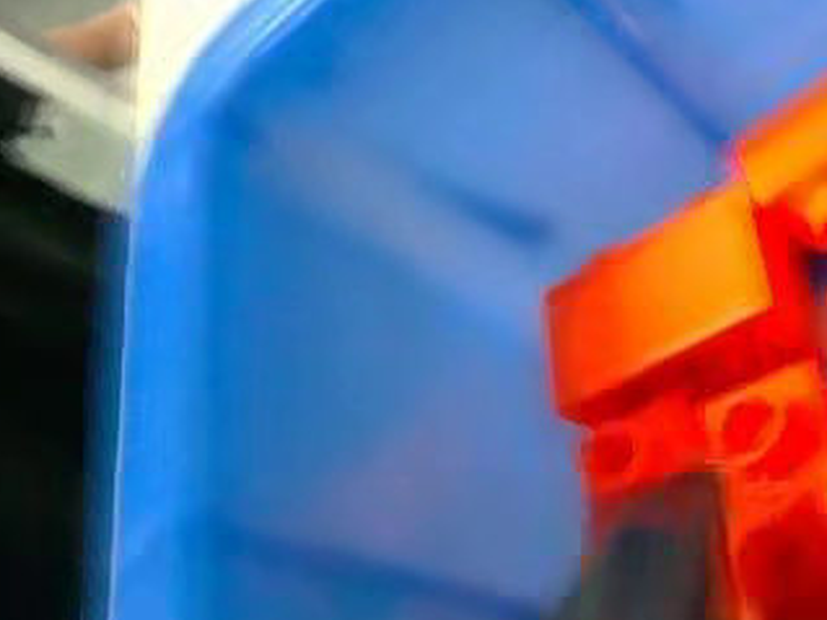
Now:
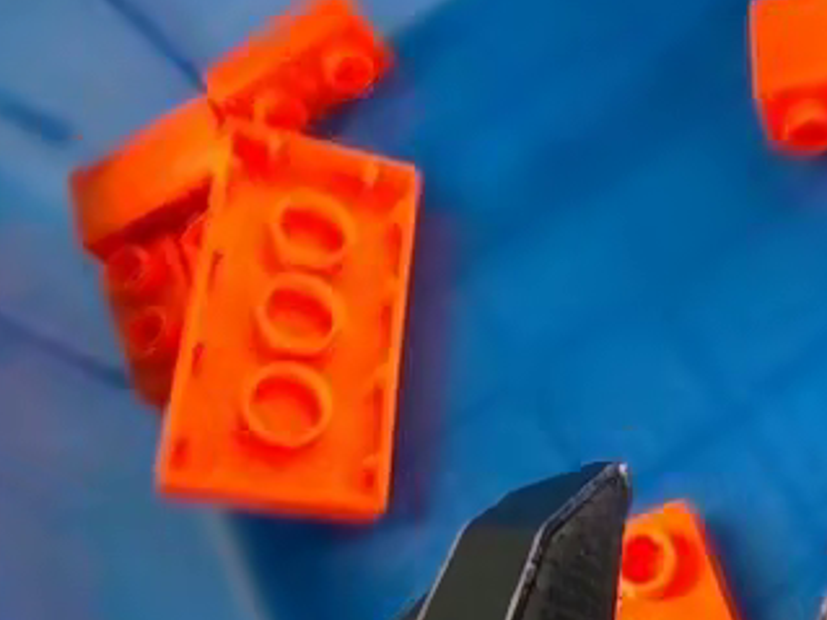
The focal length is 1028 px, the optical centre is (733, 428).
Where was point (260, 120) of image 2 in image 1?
[818, 226]
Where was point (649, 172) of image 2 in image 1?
out of view
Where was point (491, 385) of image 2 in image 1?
out of view
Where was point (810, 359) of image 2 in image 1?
out of view
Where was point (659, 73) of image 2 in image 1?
out of view
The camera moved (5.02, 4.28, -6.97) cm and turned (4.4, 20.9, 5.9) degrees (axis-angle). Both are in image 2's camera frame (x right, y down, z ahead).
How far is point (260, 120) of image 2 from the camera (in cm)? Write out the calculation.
In image 1: (818, 226)
Lens distortion: small
With the camera's turn undone = (818, 226) rotated by (-4.4, -20.9, -5.9) degrees = (418, 313)
Shift in y = 313 - 120 = 193 px
Pixels from centre = 313 - 428 = -115 px
Depth = (focal length * move down - pixels from centre * move ahead) / shift = (1028 * 4.28 - (-115) * (-6.97)) / 193 = (4399.84 - 801.55) / 193 = 3598.29 / 193 = 18.6 cm
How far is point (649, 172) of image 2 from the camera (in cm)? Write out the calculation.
In image 1: out of view, so can't triangulate
Depth by eye ≈ 17.4 cm
